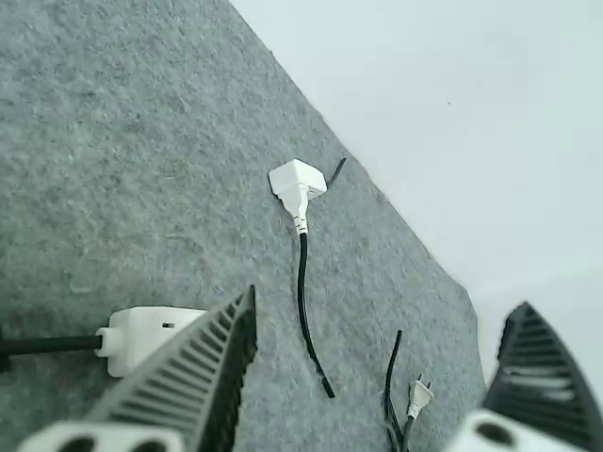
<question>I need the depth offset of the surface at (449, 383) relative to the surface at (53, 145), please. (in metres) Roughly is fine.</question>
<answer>The surface at (449, 383) is 0.35 meters farther back.</answer>
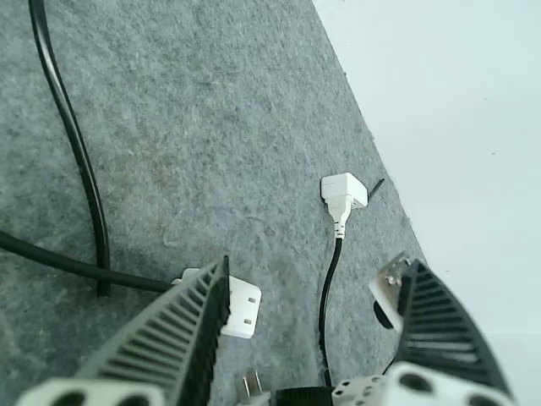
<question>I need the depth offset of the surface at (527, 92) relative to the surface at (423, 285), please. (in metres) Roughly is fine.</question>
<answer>The surface at (527, 92) is 0.29 meters farther back.</answer>
